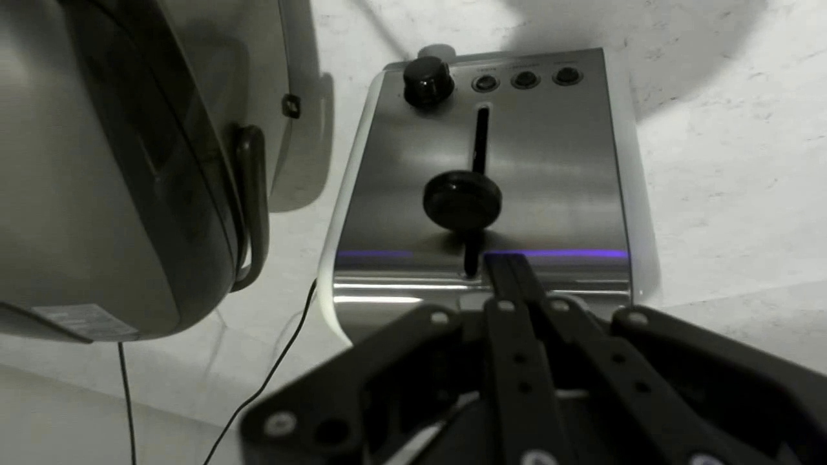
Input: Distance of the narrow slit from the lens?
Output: Depth: 25.1 centimetres.
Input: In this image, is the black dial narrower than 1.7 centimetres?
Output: No.
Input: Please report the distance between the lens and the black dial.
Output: Close to 25.8 centimetres.
